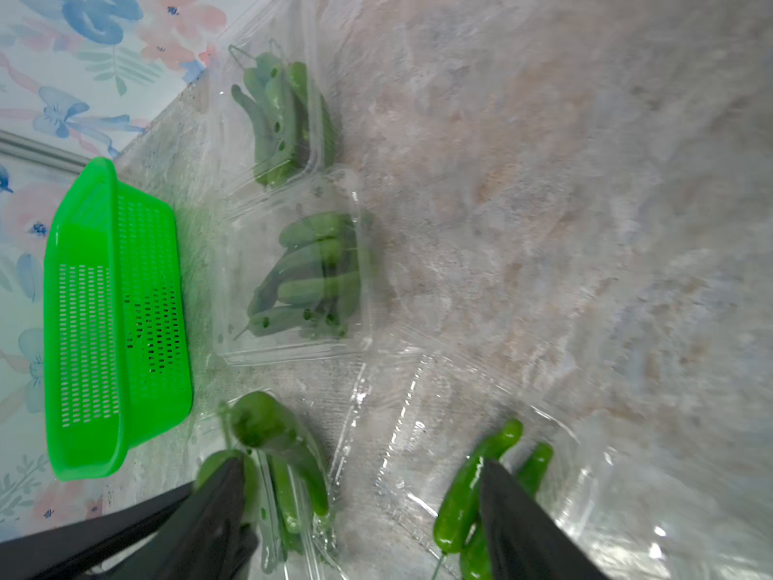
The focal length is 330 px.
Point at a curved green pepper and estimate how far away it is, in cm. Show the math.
Pixel: (459, 508)
Edges: (440, 548), (501, 430)
Span in the image = √((501 − 440)² + (548 − 430)²) = 133 px
Actual span ≈ 8.5 cm
Distance = focal length × actual span / span in the image = 330 × 8.5 / 133 = 21.1 cm
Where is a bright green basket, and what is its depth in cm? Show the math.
Pixel: (118, 369)
Edges: (105, 159), (122, 462)
Span in the image = √((122 − 105)² + (462 − 159)²) = 303 px
Actual span ≈ 33.9 cm
Distance = focal length × actual span / span in the image = 330 × 33.9 / 303 = 36.9 cm
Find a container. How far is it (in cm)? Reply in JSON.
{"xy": [272, 134], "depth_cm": 29.4}
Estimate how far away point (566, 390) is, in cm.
20.6
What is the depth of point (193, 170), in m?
0.477
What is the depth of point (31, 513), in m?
0.556
